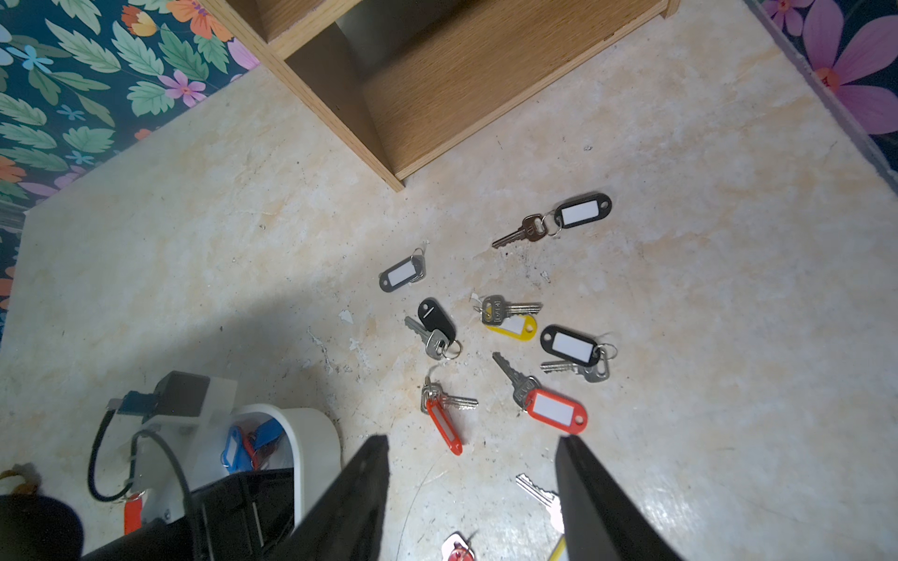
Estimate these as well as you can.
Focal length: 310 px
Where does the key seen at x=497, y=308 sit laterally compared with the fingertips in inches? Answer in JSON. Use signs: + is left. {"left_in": -1.2}
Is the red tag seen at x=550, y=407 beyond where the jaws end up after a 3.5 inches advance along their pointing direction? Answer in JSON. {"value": true}
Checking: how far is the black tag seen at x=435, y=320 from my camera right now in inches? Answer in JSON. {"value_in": 11.8}
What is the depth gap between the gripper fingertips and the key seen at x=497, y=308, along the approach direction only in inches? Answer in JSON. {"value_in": 7.1}
